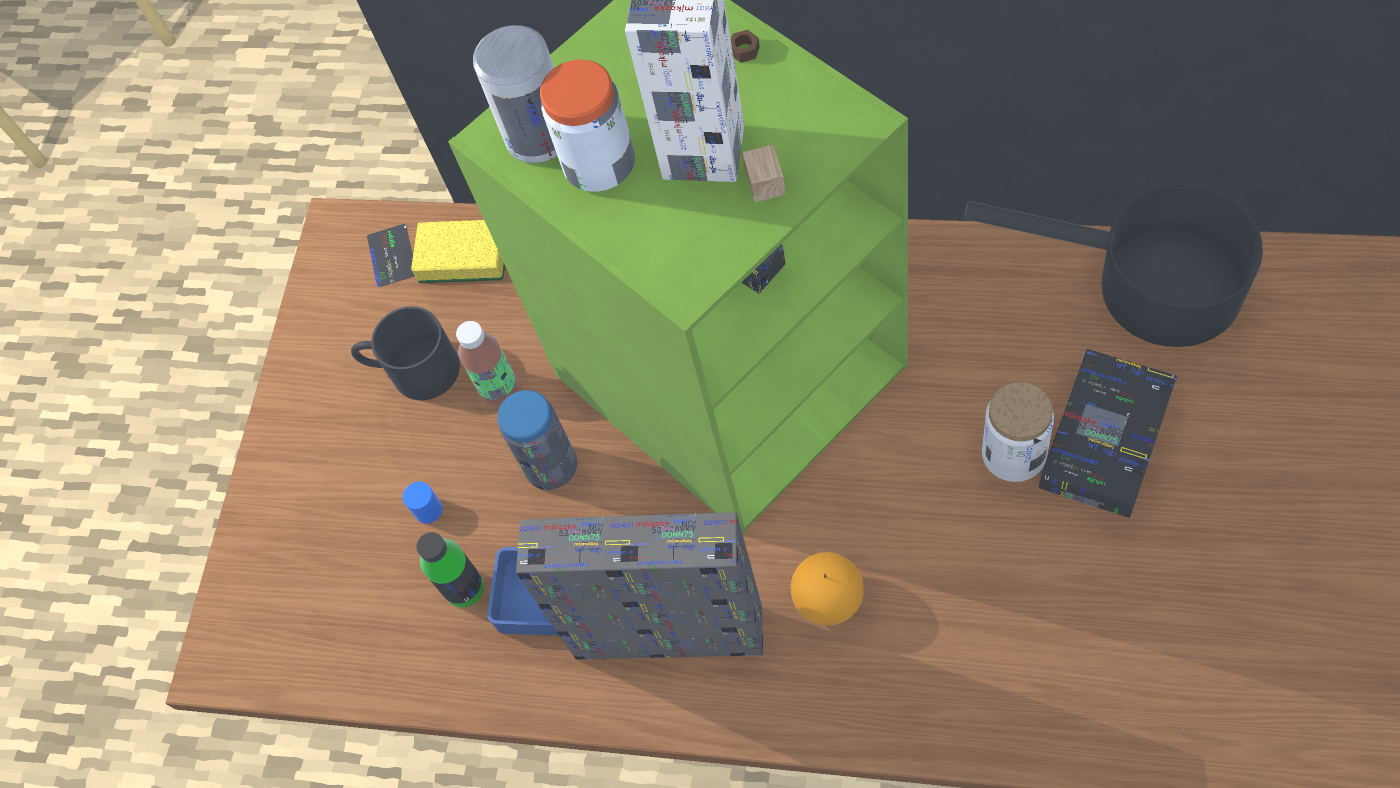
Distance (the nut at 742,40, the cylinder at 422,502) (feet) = 2.2
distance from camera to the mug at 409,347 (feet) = 6.1
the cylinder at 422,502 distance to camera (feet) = 5.6
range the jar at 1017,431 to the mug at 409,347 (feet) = 2.5
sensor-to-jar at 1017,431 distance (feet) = 5.2
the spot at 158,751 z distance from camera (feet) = 8.1
